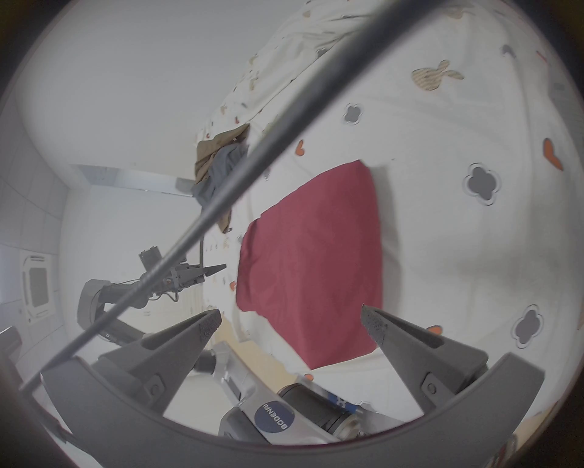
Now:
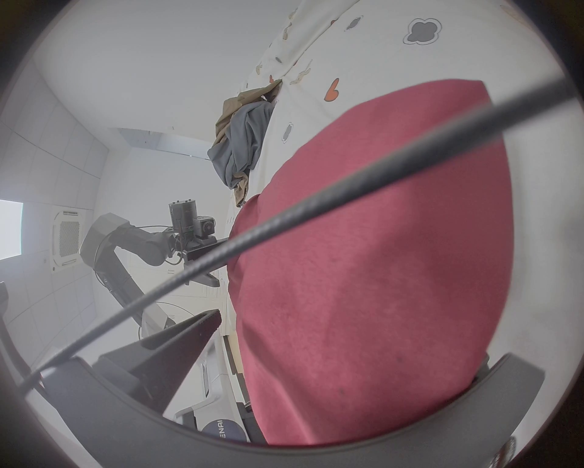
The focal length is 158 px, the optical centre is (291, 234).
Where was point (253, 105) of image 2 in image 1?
[230, 147]
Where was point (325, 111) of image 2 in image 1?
[298, 164]
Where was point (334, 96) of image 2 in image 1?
[302, 152]
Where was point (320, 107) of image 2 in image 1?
[293, 159]
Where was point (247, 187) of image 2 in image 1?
[230, 217]
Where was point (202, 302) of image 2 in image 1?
hidden
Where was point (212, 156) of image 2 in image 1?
[197, 192]
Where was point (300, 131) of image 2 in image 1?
[281, 174]
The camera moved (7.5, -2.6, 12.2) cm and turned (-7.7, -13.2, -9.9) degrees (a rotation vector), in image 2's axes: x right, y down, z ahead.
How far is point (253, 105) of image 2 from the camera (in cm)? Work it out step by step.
Same point in image 1: (230, 147)
Lens distortion: too large to triangulate
Estimated depth ≈ 41.0 cm
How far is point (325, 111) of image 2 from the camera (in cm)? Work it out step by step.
Same point in image 1: (298, 164)
Lens distortion: too large to triangulate
Estimated depth ≈ 17.9 cm
